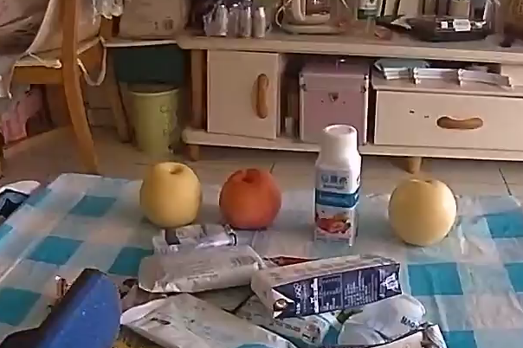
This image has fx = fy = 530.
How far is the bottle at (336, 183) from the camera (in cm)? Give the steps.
Physical size ~ 13.7 cm
Opposite edges: (334, 241), (340, 125)
Size in the image = sqrt((340 - 334)**2 + (241 - 125)**2) = 116 px
Depth = focal length * physical size / size in the image = 530 * 13.7 / 116 = 62.6 cm
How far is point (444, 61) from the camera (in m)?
1.737
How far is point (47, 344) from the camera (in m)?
0.077
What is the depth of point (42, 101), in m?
2.039
